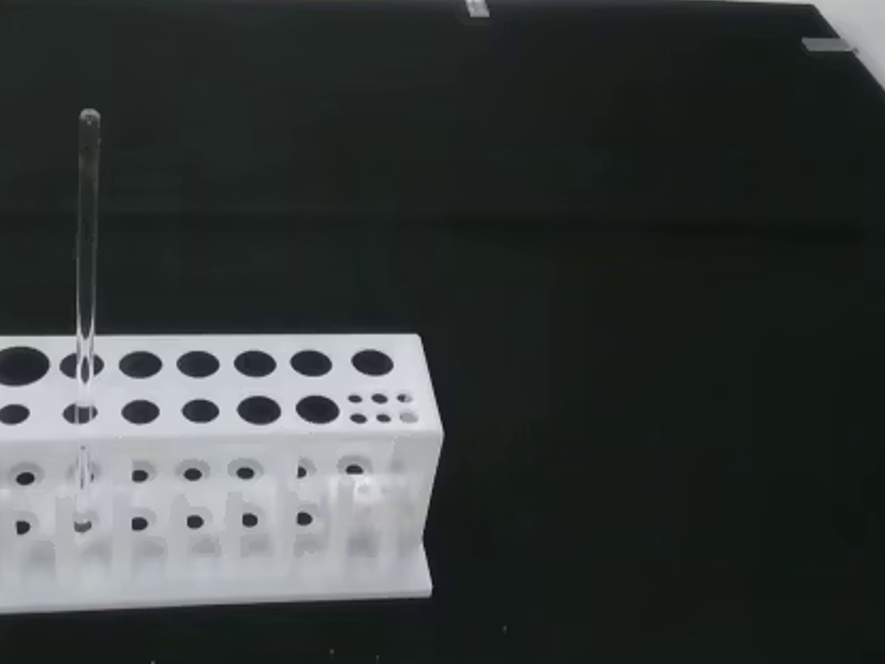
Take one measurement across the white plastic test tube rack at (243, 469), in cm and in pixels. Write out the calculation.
True size ≈ 13.1 cm
Edge pixels: (199, 338), (200, 604)
Size in pixels = √((200 − 199)² + (604 − 338)²) = 266 px
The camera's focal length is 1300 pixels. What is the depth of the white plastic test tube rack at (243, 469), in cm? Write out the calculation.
Distance from the camera = focal length × true size / size in pixels = 1300 × 13.1 / 266 = 64.0 cm
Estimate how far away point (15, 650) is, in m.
0.613
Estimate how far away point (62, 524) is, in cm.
61.8
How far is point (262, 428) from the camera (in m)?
0.617
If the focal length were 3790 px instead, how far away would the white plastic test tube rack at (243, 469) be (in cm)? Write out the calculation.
Distance from the camera = focal length × true size / size in pixels = 3790 × 13.1 / 266 = 186.7 cm
